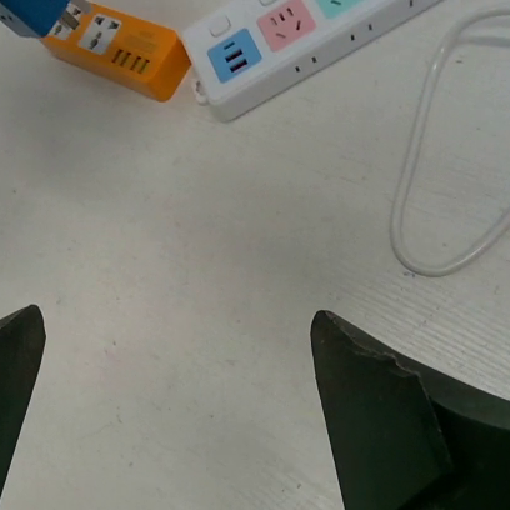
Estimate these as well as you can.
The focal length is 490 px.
How far would the fingers have to move in a straight line to touch the small orange socket strip at (123, 48)?
A. 532 millimetres
B. 330 millimetres
C. 126 millimetres
D. 204 millimetres
-> B.
Could you tell me how far to the left or right the white power strip at (319, 9) is from the fingers?
A. left by 90 millimetres
B. right by 90 millimetres
-> B.
how far do the fingers have to go forward to get to the white power strip at (319, 9)
A. 71 millimetres
B. 272 millimetres
C. 139 millimetres
-> B.
